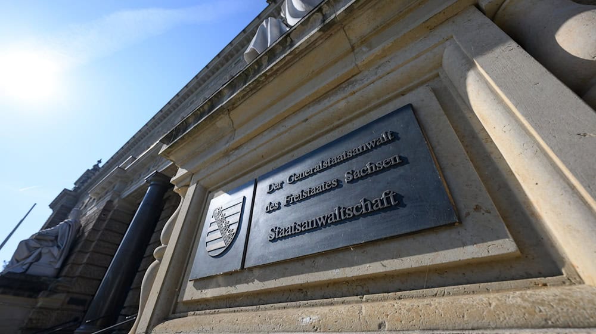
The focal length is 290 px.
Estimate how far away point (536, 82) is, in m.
0.762
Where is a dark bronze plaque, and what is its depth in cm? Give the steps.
Pixel: (350, 192)
Edges: (250, 232), (432, 160)
Size in the image = √((432 - 250)² + (232 - 160)²) = 196 px
Actual size ≈ 67.2 cm
Distance from the camera = focal length × actual size / size in the image = 290 × 67.2 / 196 = 99.4 cm
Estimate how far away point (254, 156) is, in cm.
146.3
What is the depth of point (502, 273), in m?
0.680
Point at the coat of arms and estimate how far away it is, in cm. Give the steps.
Pixel: (223, 226)
Edges: (210, 254), (242, 196)
Size in the image = √((242 - 210)² + (254 - 196)²) = 66 px
Actual size ≈ 30.1 cm
Distance from the camera = focal length × actual size / size in the image = 290 × 30.1 / 66 = 132.3 cm
